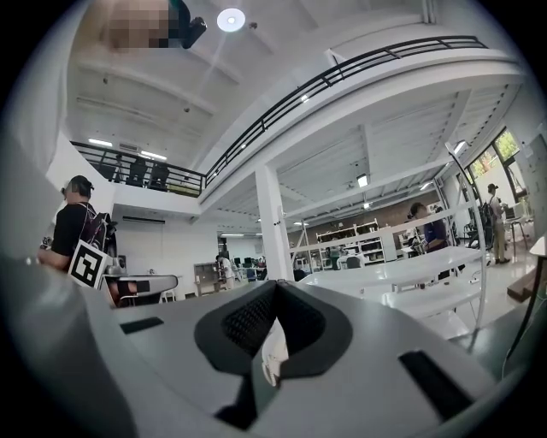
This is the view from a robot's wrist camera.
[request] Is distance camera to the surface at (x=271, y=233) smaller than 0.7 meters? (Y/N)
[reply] N
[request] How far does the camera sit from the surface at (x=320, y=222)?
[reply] 5.79 meters from the camera.
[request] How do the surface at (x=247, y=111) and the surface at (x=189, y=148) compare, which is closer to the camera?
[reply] Going with the surface at (x=247, y=111).
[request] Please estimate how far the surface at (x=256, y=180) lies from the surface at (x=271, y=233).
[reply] About 0.81 meters apart.
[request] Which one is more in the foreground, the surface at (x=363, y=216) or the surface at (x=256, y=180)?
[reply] That would be the surface at (x=256, y=180).
